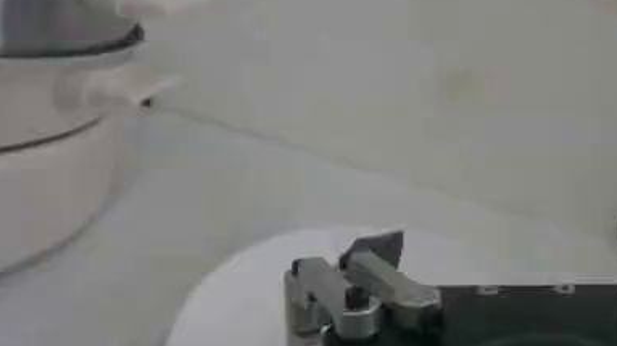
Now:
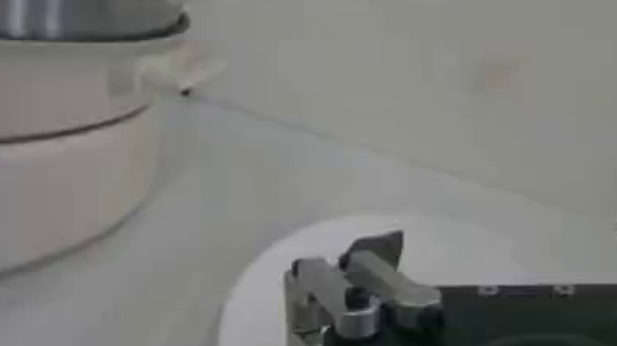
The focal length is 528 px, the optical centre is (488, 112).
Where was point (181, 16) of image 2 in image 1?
[134, 29]
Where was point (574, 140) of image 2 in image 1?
[540, 149]
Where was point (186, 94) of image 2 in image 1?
[146, 104]
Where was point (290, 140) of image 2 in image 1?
[255, 151]
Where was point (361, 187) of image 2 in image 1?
[325, 197]
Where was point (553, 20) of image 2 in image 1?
[518, 30]
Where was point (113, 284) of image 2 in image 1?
[61, 300]
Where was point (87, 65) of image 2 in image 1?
[33, 79]
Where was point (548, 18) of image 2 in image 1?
[513, 29]
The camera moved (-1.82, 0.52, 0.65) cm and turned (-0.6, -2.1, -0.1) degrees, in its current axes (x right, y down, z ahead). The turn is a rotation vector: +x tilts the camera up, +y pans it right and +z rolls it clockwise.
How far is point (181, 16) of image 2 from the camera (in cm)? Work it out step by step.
In image 1: (134, 29)
Lens distortion: small
Without the rotation = (134, 29) rotated by (0.6, 2.1, 0.1) degrees = (161, 25)
Disparity in x = 161 - 181 = -20 px
Pixels from centre = 161 - 488 = -327 px
Depth = (focal length · move right - pixels from centre · move ahead) / disparity = (528 · (-1.82) - (-327) · 0.65) / (-20) = (-960.96 - (-212.55)) / (-20) = -748.41 / (-20) = 37.4 cm
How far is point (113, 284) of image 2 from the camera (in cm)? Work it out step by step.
In image 1: (61, 300)
Lens distortion: too large to triangulate
Depth by eye ≈ 33.1 cm
